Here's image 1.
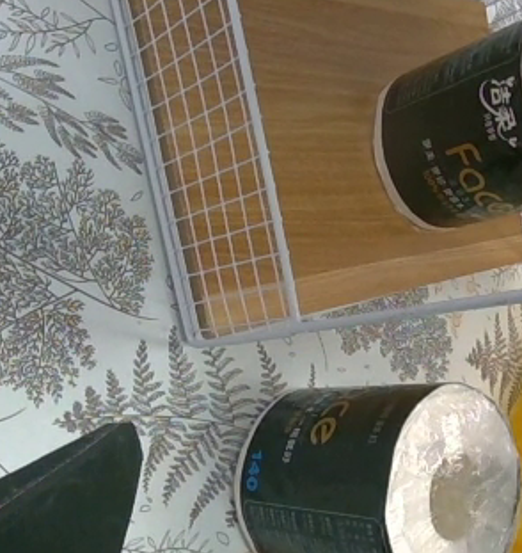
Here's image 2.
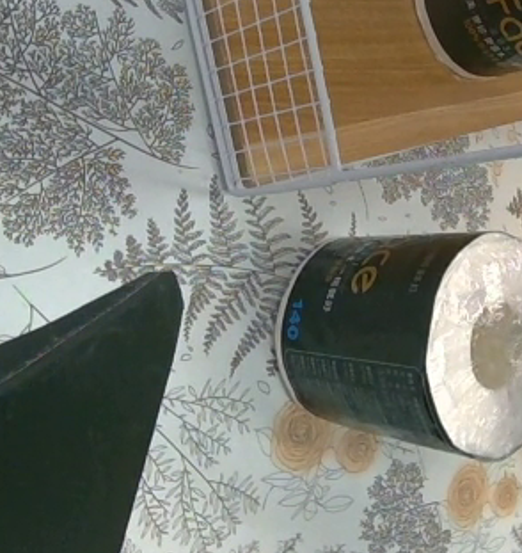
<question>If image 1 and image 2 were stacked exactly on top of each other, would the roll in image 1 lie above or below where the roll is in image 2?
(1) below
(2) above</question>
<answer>(1) below</answer>
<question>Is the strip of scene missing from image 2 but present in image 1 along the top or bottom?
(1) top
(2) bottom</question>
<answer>(1) top</answer>
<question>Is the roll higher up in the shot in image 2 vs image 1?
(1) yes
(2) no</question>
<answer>(1) yes</answer>
